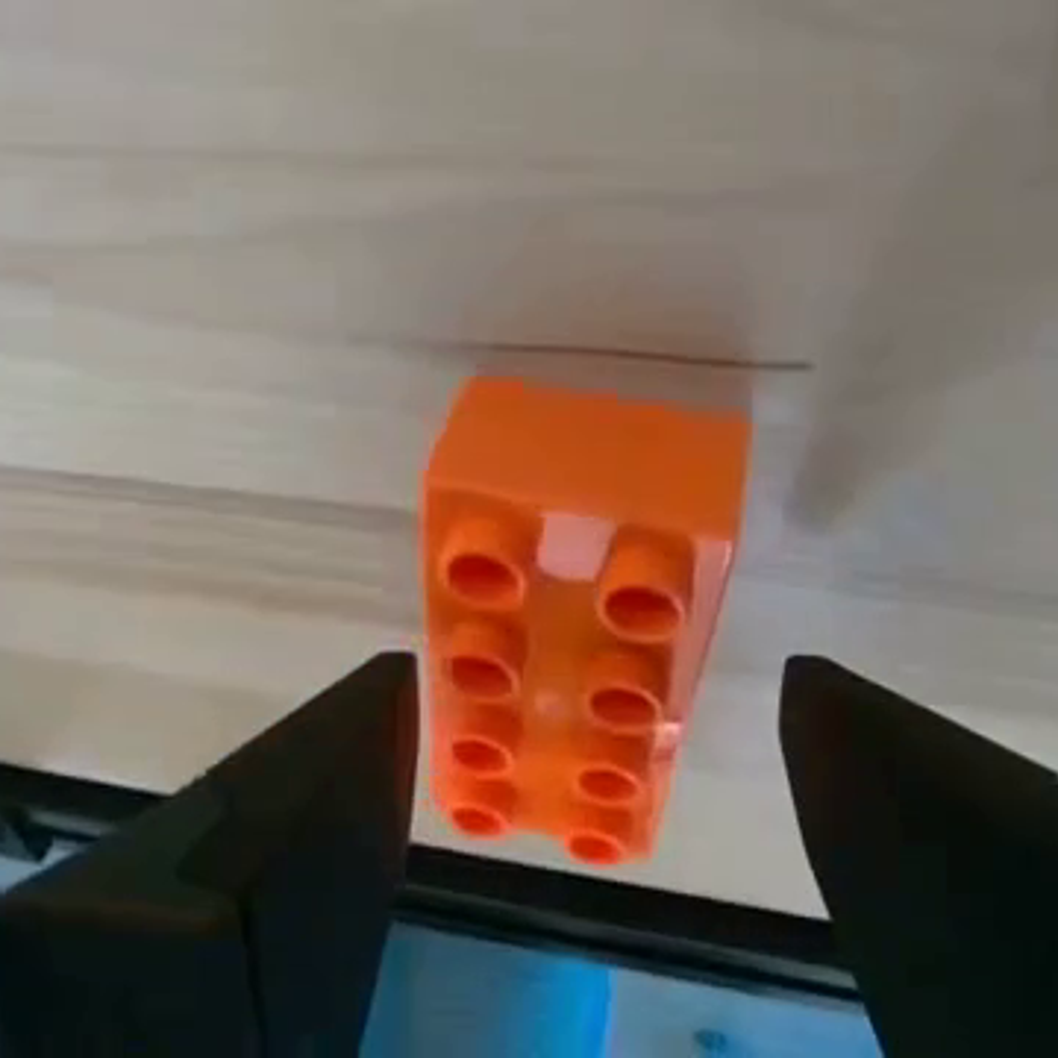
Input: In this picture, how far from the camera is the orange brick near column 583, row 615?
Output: 9.9 centimeters
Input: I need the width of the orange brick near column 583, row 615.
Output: 3.1 centimeters
